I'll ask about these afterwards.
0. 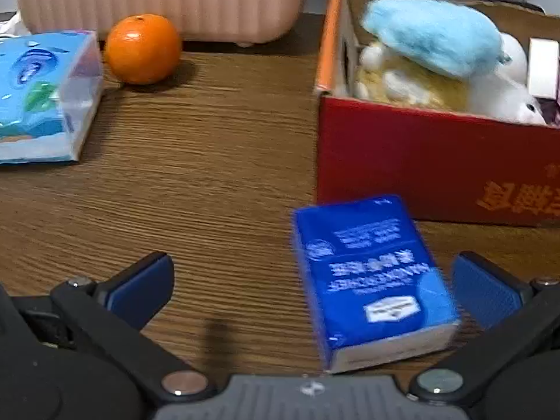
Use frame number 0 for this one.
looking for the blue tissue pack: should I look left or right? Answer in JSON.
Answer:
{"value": "right"}
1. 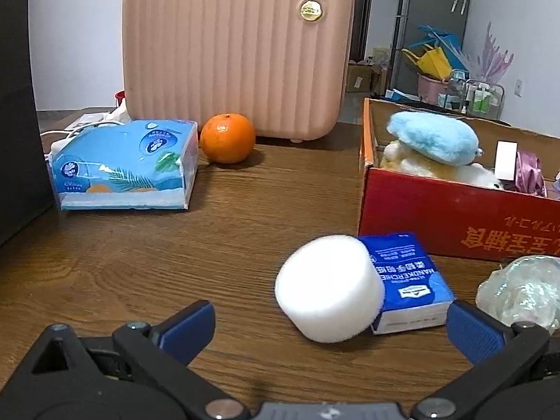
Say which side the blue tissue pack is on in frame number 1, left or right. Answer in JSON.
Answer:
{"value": "right"}
